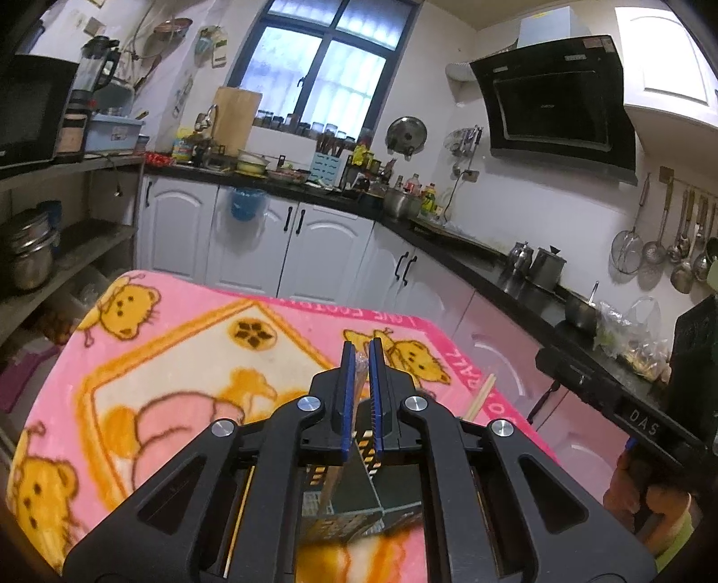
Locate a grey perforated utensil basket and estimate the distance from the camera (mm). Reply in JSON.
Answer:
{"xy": [359, 498], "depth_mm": 168}

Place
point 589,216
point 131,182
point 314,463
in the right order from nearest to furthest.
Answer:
point 314,463 < point 589,216 < point 131,182

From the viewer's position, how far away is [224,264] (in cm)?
130.8

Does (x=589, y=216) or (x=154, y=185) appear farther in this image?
(x=154, y=185)

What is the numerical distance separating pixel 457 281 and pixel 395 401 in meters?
0.785

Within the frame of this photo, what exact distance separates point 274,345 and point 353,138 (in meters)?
1.763

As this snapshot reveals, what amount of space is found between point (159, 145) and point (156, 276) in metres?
1.287

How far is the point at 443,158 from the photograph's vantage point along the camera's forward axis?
5.991ft

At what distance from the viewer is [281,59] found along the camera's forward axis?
4.743 feet

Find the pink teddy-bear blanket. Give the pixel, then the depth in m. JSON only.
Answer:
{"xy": [180, 358], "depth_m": 0.333}

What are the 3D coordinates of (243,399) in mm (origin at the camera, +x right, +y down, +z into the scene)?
(-152, 151, 320)

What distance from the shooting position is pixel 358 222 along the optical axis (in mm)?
1409

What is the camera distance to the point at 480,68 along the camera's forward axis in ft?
3.335

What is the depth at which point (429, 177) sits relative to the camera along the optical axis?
1936 mm

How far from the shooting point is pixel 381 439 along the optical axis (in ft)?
0.216

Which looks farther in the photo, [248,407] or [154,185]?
[154,185]

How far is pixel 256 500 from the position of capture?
0.041 metres

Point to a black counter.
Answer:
[494,264]

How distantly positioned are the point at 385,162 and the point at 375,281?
3.290 ft

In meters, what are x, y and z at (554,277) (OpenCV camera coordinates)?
(0.775, -0.029, 0.899)
